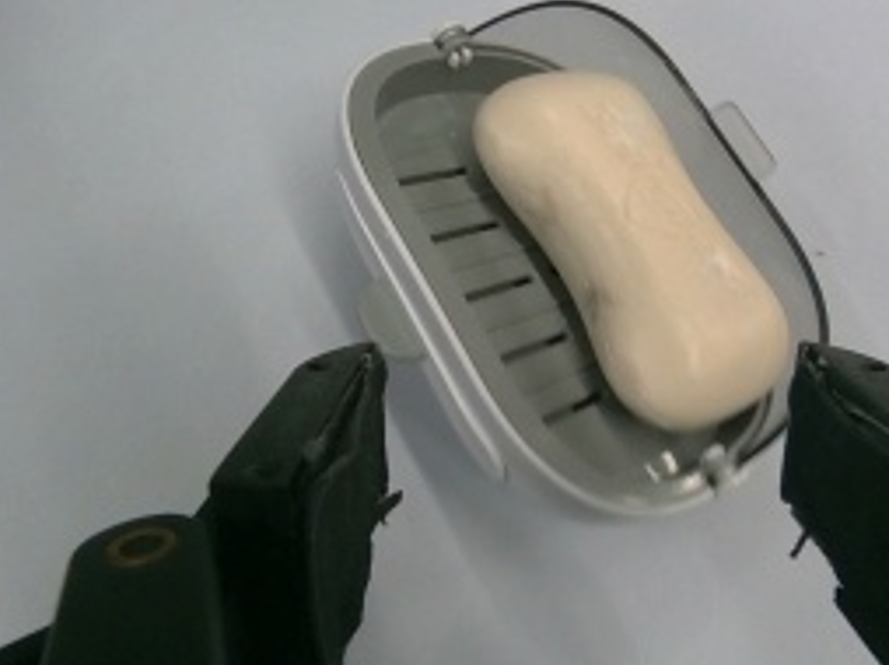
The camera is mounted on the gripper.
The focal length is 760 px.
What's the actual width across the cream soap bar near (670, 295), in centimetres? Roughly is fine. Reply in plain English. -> My estimate is 4 cm.
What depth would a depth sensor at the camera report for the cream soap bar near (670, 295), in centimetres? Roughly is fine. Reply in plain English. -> Roughly 16 cm.
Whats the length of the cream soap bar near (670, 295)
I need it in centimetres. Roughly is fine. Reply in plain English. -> My estimate is 9 cm.
